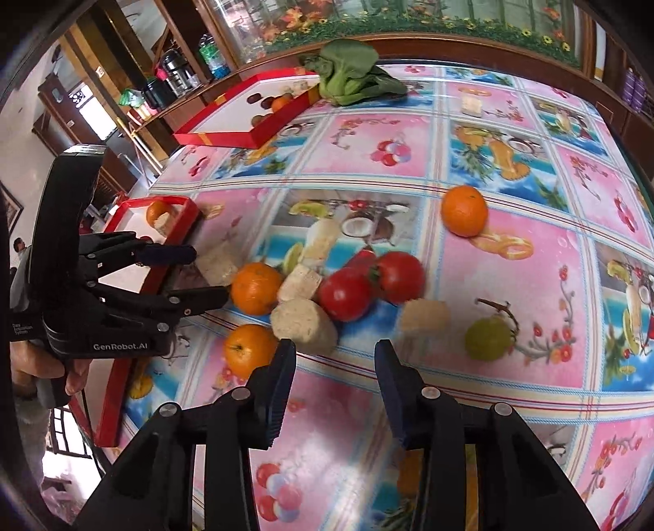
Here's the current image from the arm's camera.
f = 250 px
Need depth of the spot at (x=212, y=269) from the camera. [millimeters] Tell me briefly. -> The spot at (x=212, y=269) is at a depth of 173 mm.
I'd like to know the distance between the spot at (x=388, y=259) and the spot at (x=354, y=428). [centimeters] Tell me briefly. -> The Euclidean distance from the spot at (x=388, y=259) to the spot at (x=354, y=428) measures 9.9 cm.
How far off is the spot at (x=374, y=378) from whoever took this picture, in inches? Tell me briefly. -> Along the camera's viewing axis, the spot at (x=374, y=378) is 5.5 in out.
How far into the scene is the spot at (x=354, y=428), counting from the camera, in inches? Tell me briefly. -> The z-distance from the camera to the spot at (x=354, y=428) is 5.0 in.
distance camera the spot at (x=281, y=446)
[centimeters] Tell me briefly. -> From the lens, the spot at (x=281, y=446) is about 13.0 cm away.
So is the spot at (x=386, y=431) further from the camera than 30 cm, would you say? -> No
